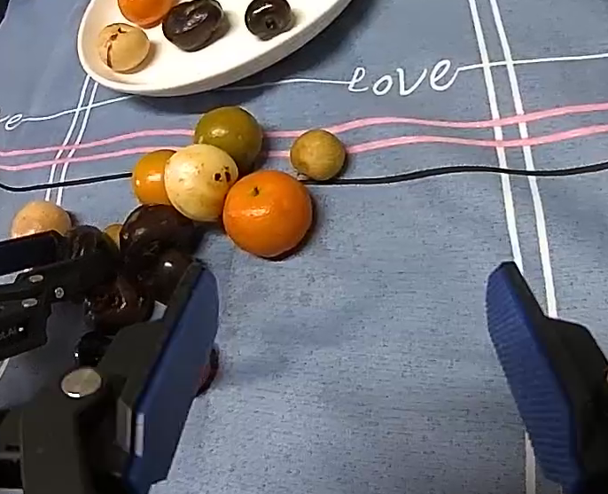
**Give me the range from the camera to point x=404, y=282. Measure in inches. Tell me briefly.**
Looks like 9.8 inches.

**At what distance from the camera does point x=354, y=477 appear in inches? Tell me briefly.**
It's roughly 8.5 inches from the lens.

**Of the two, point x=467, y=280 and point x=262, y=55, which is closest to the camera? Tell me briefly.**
Looks like point x=467, y=280.

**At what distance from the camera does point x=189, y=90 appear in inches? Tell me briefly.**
I'd estimate 13.1 inches.

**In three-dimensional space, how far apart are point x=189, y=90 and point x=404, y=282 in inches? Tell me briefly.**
About 7.3 inches, straight-line.

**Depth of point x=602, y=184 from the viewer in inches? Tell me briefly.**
The camera is 8.9 inches from point x=602, y=184.

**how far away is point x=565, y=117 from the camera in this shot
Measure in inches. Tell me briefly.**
I'd say 9.8 inches.

